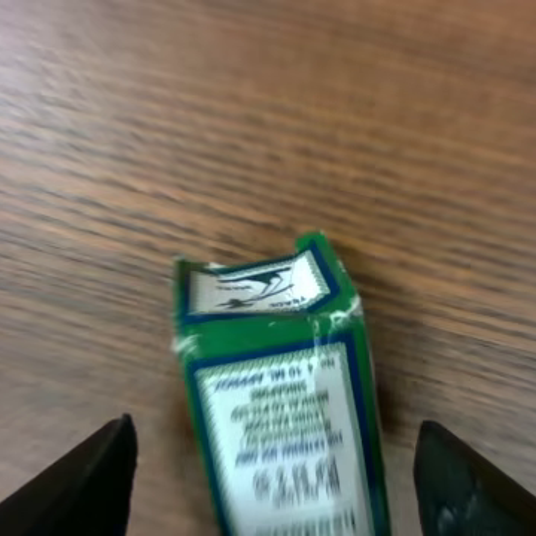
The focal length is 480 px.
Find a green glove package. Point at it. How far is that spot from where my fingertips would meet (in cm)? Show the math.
Where the fingertips would meet: pixel (274, 444), depth ≈ 9.5 cm
Green glove package: pixel (271, 347), depth ≈ 7.0 cm
Forward = object depth - fingertip depth = 7.0 - 9.5 = -2.5 cm
Right of the fingertips ≈ 0.0 cm
Down from the fingertips ≈ -2.3 cm
Straight-line distance = √(forward² + right² + down²) = √((-2.5)² + 0.0² + (-2.3)²) = 3.4 cm
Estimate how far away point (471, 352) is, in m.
0.10
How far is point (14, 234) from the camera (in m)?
0.11
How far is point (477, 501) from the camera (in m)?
0.07
